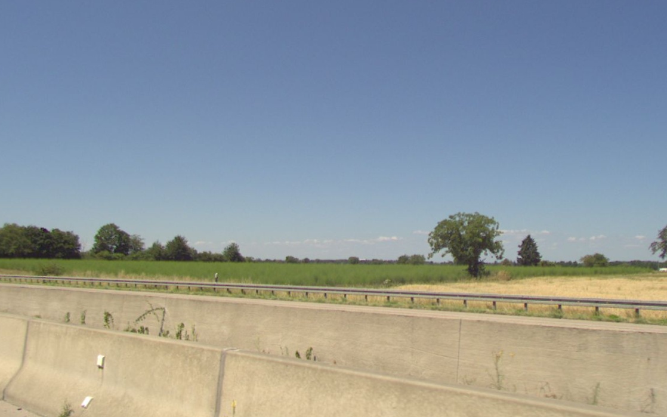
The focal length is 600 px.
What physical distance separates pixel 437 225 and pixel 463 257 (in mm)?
4707

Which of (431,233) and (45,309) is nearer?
(45,309)

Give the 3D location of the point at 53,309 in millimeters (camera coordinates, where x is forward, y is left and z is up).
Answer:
(11294, 5294, -1875)

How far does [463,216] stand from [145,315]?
6461 centimetres

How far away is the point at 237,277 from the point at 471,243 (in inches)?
1118

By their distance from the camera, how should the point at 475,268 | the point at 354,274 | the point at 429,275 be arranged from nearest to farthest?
1. the point at 354,274
2. the point at 429,275
3. the point at 475,268

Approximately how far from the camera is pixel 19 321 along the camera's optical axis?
1158cm

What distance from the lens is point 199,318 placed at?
8.08 metres

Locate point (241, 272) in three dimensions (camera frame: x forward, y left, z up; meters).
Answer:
(55.54, 8.56, -5.93)

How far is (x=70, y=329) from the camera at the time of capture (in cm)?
1064

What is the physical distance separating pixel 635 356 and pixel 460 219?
68.3 m

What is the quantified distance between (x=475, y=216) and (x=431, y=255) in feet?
22.6

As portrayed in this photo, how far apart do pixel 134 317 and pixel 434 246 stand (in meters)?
63.8

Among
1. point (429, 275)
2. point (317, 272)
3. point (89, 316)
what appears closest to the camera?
point (89, 316)

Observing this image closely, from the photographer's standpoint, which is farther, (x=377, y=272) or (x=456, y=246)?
(x=456, y=246)

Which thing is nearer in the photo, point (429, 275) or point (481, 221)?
point (429, 275)

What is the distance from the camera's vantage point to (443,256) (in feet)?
223

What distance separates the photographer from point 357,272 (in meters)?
60.9

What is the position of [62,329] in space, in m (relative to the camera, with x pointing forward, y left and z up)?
(10.71, 4.87, -2.13)

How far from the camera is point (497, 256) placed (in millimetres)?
67878

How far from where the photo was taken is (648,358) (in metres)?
4.27

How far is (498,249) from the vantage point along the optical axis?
71538mm

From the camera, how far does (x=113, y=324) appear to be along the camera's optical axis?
31.6ft
